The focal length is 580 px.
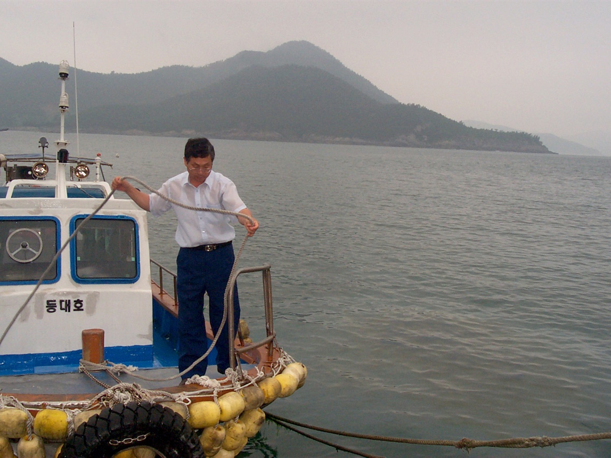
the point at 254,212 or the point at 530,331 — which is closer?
the point at 530,331

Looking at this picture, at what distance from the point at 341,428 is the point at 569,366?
5.07 meters

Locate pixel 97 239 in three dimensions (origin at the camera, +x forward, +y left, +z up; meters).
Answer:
(6.16, 2.23, -0.11)

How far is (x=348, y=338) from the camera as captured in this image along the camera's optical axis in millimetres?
11512

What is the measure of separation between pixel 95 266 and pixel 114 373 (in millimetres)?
1409

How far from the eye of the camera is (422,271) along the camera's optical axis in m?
17.2

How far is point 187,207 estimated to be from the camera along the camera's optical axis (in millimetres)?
4431

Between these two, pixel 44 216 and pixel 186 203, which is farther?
pixel 44 216

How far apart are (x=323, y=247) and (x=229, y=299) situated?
15.3 m

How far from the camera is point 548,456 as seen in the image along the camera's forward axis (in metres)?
7.65

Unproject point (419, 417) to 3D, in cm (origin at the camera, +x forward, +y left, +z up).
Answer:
(849, -166, -275)

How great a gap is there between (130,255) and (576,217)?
103ft

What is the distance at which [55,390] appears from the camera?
4.81 meters

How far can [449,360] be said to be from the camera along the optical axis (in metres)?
10.6

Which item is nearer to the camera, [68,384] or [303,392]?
[68,384]

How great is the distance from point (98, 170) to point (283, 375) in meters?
6.19

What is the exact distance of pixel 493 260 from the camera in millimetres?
19305

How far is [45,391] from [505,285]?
13.7 metres

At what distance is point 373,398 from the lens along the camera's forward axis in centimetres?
905

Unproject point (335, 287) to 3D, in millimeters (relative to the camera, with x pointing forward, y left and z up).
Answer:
(15019, -782, -1521)

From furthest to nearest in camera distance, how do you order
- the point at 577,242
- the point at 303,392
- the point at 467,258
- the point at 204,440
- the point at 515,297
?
the point at 577,242 → the point at 467,258 → the point at 515,297 → the point at 303,392 → the point at 204,440

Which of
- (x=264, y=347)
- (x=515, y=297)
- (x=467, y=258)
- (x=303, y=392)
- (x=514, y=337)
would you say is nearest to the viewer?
(x=264, y=347)

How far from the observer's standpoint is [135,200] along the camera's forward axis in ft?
15.5
